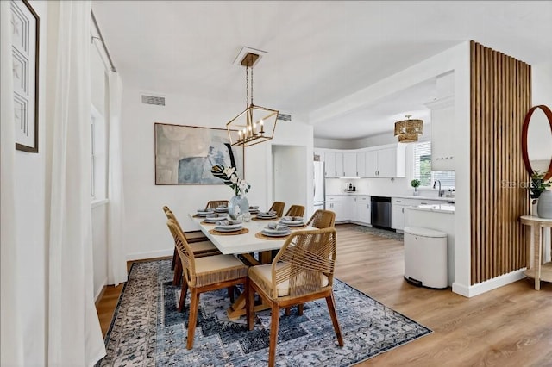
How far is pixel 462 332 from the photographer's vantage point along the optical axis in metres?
2.04

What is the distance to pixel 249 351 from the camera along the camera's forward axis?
1.81 m

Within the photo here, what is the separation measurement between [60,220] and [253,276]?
4.13 ft

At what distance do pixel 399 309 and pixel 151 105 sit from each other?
4418 millimetres

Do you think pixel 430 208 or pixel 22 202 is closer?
pixel 22 202

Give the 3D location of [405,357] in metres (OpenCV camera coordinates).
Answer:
(0.89, 1.19, 1.76)

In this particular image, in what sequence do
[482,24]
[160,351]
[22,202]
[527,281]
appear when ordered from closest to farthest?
1. [22,202]
2. [160,351]
3. [482,24]
4. [527,281]

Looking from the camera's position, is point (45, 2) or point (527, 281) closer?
point (45, 2)

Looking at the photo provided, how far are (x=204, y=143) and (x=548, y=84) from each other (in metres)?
4.99

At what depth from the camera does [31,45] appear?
1.26 metres

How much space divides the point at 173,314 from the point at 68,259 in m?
1.20

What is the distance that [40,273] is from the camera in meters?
1.32

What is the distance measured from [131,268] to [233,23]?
3434 mm

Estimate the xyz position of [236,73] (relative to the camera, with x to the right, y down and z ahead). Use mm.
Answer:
(-532, -1491, 3475)

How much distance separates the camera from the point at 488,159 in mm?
2854

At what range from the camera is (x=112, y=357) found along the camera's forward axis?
1.76 metres

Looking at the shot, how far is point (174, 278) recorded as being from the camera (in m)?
2.95

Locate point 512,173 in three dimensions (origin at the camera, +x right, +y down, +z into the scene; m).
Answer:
(2.89, -0.12, 3.13)

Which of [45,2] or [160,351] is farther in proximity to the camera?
[160,351]

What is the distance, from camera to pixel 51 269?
51.9 inches

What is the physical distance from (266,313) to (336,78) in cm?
314

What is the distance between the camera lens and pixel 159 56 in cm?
300

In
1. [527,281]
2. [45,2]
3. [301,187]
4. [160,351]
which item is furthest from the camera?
[301,187]
